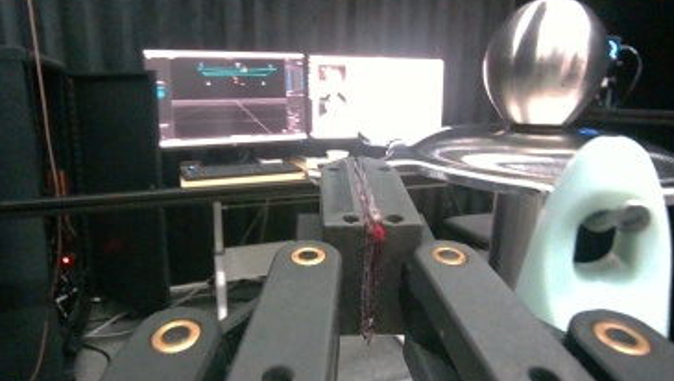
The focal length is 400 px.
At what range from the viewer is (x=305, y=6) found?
1.930 metres

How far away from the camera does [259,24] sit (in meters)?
1.864

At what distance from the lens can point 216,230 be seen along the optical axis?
156.7 centimetres

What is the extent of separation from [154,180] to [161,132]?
0.577ft

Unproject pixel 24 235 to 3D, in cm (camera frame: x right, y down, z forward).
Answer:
(-89.0, 12.9, 108.9)

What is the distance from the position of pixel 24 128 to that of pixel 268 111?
30.79 inches

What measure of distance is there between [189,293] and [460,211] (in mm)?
1497

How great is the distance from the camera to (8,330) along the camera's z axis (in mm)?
1126

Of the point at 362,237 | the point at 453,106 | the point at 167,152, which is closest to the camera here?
the point at 362,237

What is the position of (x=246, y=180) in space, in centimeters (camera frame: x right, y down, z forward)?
(-30.3, -3.4, 132.1)

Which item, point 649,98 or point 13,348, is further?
point 649,98

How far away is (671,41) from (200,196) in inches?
54.10

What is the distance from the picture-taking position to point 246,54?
1457 mm

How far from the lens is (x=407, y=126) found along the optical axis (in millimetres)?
1738

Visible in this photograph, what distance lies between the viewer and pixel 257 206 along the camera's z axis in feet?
6.111

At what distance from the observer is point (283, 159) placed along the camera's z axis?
5.295 feet

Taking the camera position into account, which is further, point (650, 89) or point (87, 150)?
point (87, 150)

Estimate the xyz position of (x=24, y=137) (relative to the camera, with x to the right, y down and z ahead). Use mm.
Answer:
(-902, -152, 1096)

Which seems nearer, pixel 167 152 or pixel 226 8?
pixel 167 152

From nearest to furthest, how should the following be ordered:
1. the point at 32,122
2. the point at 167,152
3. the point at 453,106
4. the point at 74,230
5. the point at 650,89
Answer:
the point at 32,122, the point at 650,89, the point at 167,152, the point at 74,230, the point at 453,106

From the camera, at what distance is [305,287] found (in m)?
0.064

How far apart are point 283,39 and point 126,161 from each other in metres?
0.943

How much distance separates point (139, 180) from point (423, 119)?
3.893 feet
